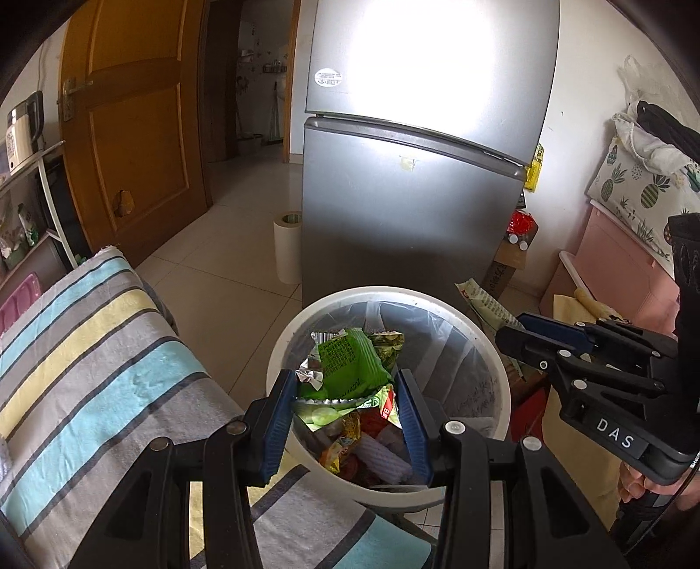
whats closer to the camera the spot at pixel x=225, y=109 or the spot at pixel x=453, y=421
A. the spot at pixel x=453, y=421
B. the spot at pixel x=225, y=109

A

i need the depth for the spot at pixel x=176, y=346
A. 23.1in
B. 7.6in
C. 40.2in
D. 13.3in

B

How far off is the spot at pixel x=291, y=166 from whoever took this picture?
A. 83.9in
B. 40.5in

A

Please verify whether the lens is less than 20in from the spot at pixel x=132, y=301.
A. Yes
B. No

A

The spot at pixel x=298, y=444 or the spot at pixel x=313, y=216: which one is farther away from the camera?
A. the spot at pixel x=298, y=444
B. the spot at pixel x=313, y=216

B

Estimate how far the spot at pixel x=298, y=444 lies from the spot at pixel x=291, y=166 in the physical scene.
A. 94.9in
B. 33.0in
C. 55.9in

A

